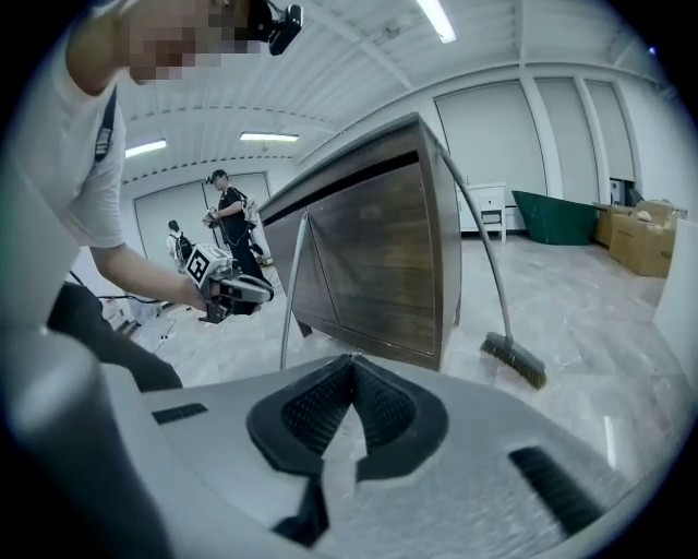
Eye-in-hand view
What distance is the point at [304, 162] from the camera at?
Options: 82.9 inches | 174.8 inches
174.8 inches
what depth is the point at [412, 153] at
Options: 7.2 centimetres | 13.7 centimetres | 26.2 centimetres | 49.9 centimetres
26.2 centimetres
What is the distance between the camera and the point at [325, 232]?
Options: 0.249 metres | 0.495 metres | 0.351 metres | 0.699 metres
0.495 metres
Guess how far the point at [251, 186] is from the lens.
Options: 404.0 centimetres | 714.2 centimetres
404.0 centimetres
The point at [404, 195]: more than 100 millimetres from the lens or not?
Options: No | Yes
Yes
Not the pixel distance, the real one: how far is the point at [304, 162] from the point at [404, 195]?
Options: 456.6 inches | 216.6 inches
216.6 inches
